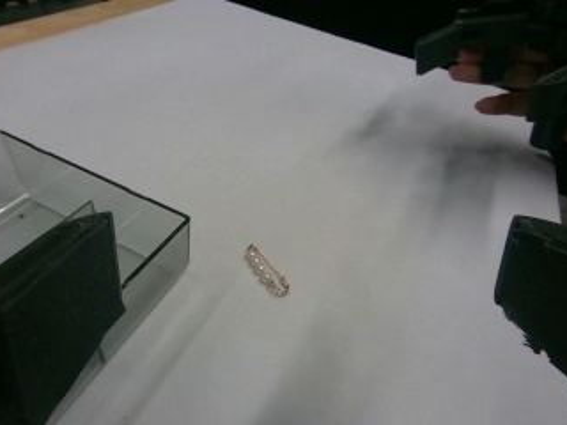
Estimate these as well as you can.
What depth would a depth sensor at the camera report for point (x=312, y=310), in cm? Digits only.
20.5
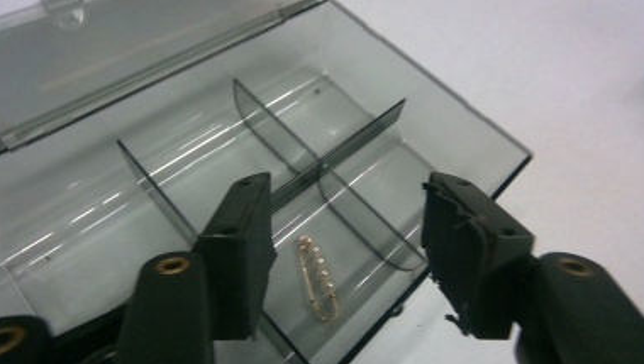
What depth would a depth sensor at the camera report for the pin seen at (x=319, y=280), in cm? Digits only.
15.8
